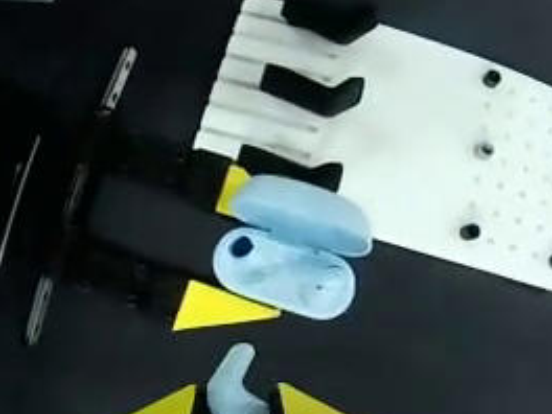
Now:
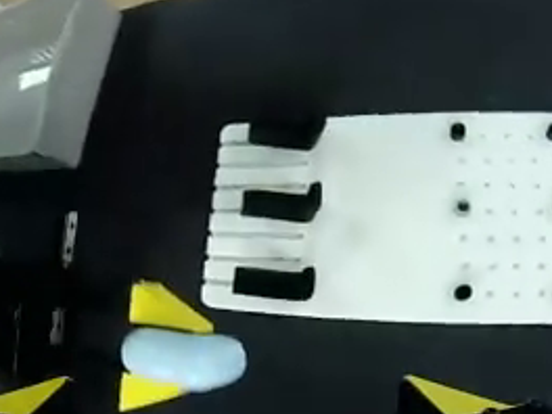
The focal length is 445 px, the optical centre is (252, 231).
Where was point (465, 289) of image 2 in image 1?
[473, 229]
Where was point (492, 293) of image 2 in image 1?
[492, 240]
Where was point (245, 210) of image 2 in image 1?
[263, 85]
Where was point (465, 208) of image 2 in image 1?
[486, 151]
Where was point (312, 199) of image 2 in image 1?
[346, 93]
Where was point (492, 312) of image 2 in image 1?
[487, 258]
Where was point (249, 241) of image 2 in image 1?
[254, 121]
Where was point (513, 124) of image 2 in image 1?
[540, 92]
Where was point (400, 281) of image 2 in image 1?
[410, 204]
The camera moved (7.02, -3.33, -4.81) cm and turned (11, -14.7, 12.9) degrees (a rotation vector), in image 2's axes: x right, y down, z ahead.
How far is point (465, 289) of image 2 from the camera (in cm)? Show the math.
Same point in image 1: (473, 229)
Lens distortion: too large to triangulate
Depth by eye ≈ 27.0 cm
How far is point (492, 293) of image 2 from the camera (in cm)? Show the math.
Same point in image 1: (492, 240)
Lens distortion: too large to triangulate
Depth by eye ≈ 27.1 cm
